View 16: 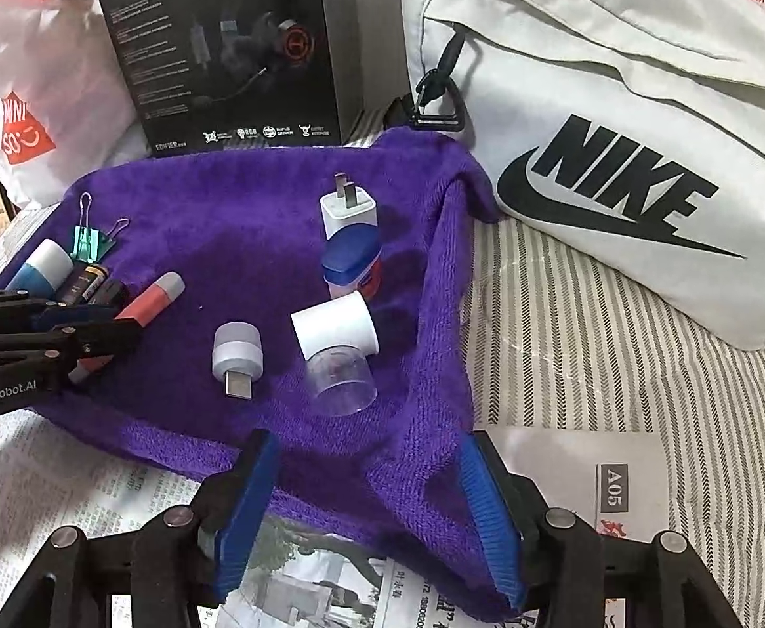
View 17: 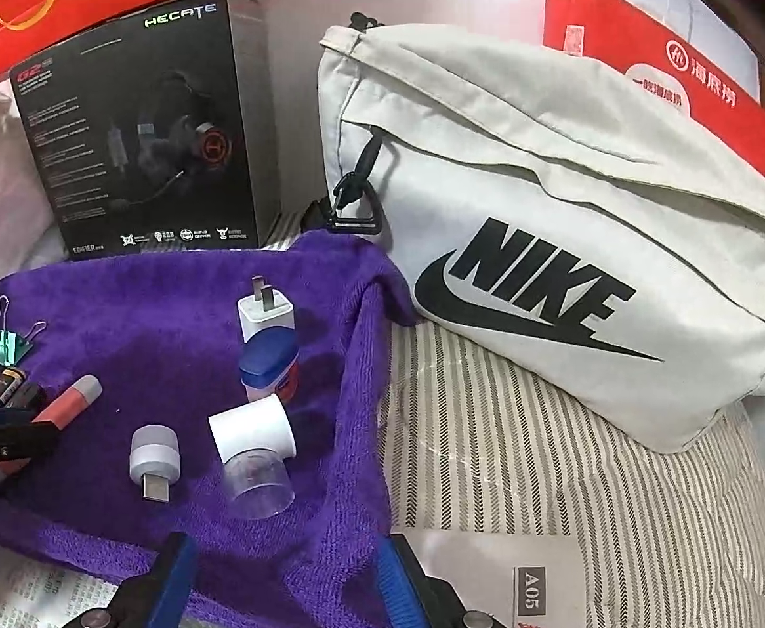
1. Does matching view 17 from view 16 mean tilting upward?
yes
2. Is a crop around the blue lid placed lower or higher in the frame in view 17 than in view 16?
lower
